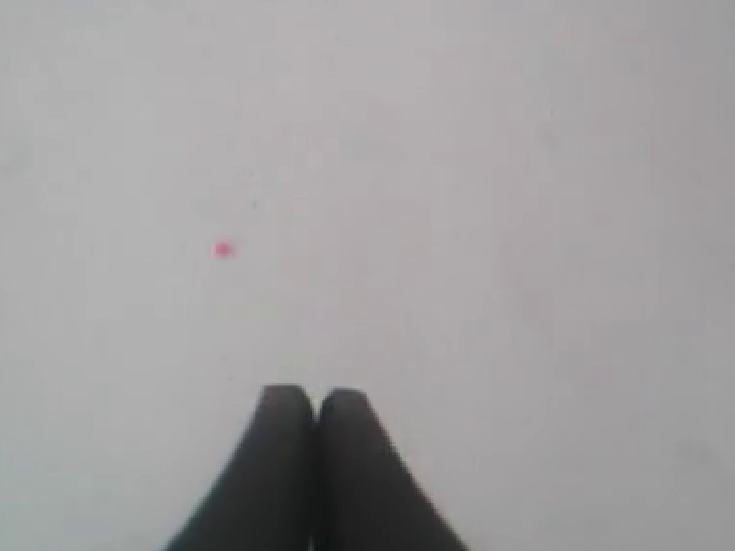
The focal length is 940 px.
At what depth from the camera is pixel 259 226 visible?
32.9 cm

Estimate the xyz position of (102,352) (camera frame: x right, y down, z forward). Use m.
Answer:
(-0.085, 0.025, 0.302)

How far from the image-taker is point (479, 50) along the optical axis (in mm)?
377

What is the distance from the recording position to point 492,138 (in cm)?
36.5

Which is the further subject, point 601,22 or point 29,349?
point 601,22

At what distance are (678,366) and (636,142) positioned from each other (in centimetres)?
9.2

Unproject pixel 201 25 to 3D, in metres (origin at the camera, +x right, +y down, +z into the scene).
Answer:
(-0.062, -0.094, 0.349)

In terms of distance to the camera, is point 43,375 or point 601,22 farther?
point 601,22

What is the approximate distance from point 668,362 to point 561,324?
0.042m

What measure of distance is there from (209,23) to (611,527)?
0.750ft

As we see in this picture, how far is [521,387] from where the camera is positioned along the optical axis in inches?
13.06

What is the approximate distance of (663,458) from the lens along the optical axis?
0.334 m

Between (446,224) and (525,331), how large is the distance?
48mm

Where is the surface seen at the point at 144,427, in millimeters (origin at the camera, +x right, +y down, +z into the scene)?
(-70, 48, 297)

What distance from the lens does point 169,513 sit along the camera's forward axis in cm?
29.0

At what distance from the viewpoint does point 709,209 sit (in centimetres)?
37.7

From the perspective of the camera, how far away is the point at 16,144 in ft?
1.040

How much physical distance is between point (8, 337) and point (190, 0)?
14.3cm

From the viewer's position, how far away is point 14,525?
0.279 metres

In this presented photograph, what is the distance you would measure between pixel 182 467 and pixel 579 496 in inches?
5.19

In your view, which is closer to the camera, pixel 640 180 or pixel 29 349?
pixel 29 349
